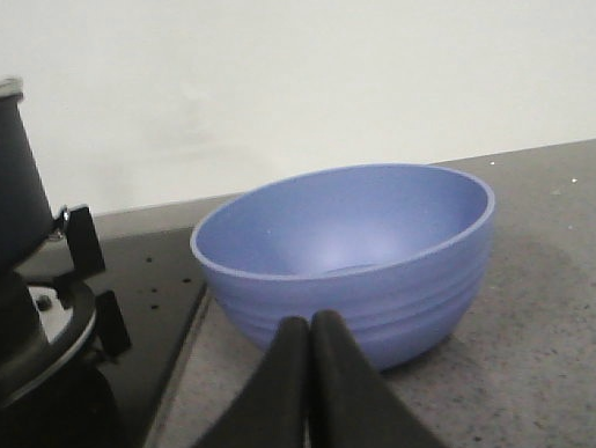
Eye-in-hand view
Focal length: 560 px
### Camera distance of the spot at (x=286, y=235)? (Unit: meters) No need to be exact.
0.35 meters.

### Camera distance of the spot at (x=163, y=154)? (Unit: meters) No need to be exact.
0.60 meters.

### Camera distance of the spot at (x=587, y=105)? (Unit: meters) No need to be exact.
0.58 meters.

